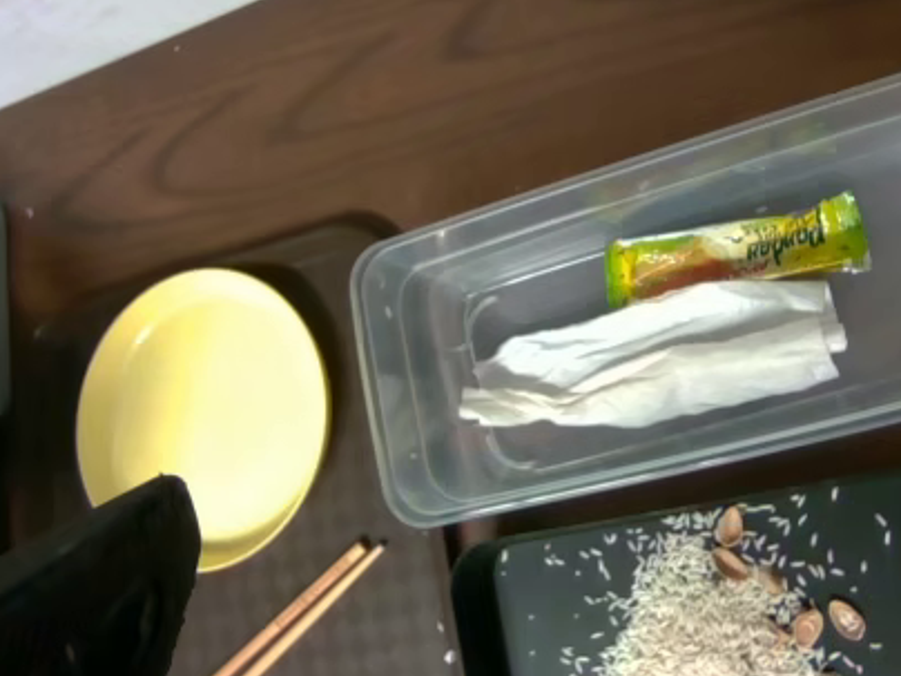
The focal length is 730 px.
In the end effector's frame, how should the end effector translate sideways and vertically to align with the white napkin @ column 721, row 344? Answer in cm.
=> 8.6 centimetres right, 10.8 centimetres down
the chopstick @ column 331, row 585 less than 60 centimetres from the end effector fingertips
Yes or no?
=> yes
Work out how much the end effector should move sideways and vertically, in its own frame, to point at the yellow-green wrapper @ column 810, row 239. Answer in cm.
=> 13.2 centimetres right, 6.2 centimetres down
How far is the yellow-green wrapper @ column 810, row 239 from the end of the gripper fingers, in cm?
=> approx. 30.5 centimetres
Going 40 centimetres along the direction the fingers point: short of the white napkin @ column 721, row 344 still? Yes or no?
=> no
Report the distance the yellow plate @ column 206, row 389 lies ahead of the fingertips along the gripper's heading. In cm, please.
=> approx. 32.6 centimetres
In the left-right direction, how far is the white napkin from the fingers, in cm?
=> 8.6 centimetres right
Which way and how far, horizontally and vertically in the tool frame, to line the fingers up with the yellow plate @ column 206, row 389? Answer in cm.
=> 22.4 centimetres left, 19.1 centimetres down
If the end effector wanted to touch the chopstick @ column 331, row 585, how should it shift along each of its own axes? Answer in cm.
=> 12.8 centimetres left, 27.0 centimetres down, 23.9 centimetres forward
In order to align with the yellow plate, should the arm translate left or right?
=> left
